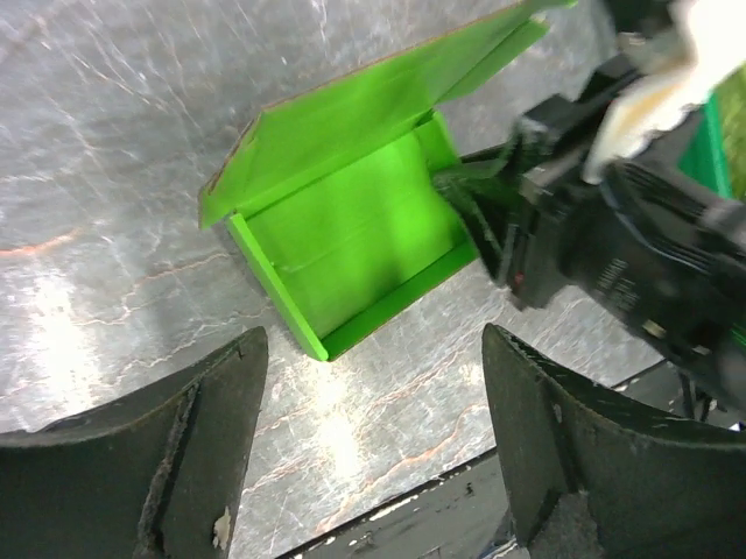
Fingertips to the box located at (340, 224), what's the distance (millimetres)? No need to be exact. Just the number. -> 111
